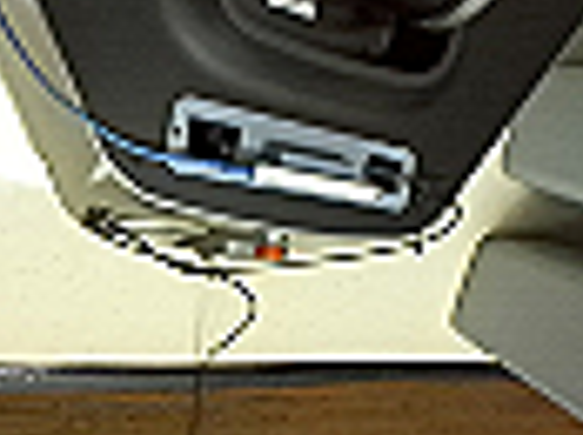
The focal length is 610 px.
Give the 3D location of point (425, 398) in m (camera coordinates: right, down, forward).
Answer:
(0.251, 0.340, 1.128)

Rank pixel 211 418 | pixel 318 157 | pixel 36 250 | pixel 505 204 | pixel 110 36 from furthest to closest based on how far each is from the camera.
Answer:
pixel 505 204, pixel 211 418, pixel 36 250, pixel 318 157, pixel 110 36

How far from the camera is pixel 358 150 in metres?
0.506

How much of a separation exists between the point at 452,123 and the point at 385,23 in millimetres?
107

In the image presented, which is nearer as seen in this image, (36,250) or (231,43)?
(231,43)

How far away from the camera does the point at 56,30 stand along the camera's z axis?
1.287 ft

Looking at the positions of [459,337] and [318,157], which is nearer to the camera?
[318,157]

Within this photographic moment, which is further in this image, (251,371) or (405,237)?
(251,371)

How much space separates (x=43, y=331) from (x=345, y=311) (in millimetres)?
469

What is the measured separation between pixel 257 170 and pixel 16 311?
1.638ft

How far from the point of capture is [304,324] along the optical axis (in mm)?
979

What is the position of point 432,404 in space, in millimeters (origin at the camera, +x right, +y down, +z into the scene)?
(267, 357, 1142)

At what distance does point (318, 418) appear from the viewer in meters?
1.028

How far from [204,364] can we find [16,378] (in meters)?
0.261

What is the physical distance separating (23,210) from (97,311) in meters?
0.168

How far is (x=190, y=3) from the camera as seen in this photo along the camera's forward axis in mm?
417

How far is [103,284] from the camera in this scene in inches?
32.00

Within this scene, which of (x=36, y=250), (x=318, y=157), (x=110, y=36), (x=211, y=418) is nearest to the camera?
(x=110, y=36)

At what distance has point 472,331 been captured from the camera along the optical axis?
3.528 feet

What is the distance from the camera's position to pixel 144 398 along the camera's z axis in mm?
880

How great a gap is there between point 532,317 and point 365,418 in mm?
338

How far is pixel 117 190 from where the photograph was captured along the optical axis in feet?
1.604

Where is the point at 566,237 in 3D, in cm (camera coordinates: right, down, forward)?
(53.7, 4.0, 120.0)
